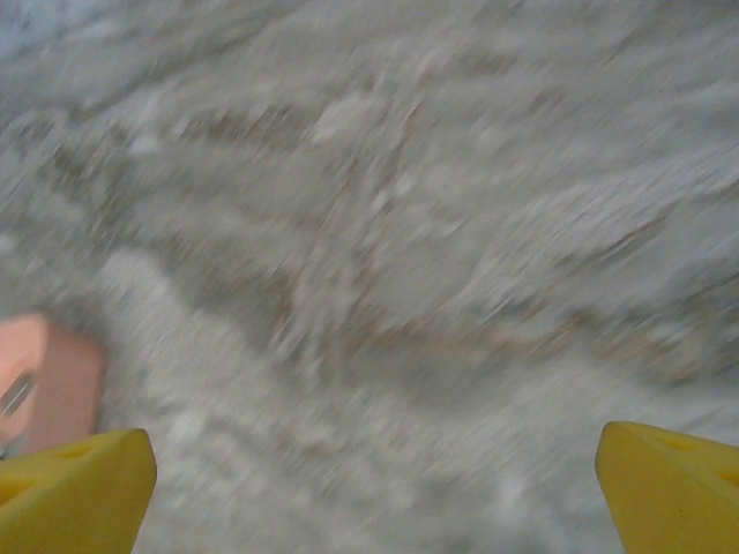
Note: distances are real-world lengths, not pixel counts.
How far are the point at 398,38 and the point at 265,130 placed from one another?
10.8 centimetres

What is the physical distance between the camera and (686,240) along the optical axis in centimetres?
18.8

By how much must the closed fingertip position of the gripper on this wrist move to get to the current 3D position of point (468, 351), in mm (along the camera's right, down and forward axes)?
(43, -2, 112)

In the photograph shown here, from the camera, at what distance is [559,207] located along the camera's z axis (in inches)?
8.42

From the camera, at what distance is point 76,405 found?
25.8cm

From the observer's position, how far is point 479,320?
0.685ft

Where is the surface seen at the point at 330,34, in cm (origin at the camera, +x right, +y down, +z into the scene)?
(-2.9, -17.5, 32.2)

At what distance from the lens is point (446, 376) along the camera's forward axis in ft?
0.67

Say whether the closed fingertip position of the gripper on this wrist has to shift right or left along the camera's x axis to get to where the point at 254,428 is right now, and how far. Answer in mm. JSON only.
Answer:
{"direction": "left", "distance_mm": 61}

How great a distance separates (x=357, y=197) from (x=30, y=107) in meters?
0.41

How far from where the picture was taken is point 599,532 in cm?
16.4

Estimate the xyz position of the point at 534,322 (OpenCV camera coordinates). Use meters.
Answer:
(0.072, 0.020, 0.199)

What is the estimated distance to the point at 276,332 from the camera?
0.25 metres

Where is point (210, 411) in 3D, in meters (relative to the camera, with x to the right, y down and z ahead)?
(-0.087, 0.073, 0.244)

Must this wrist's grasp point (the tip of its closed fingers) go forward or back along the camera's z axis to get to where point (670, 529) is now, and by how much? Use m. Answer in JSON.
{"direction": "back", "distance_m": 0.020}

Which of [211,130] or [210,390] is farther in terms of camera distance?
[211,130]

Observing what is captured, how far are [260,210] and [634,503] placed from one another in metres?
0.25

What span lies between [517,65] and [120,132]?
317 millimetres

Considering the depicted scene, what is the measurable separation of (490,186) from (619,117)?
0.07m

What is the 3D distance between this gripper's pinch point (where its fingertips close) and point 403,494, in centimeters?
11.7

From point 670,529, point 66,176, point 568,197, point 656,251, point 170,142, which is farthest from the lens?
point 66,176

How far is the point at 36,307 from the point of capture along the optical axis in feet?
1.09

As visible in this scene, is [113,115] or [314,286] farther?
[113,115]

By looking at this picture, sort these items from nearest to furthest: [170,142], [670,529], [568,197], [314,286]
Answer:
[670,529], [568,197], [314,286], [170,142]

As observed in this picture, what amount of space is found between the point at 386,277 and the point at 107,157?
0.28 m

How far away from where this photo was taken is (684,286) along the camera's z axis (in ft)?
0.60

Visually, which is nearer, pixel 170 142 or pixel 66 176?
pixel 170 142
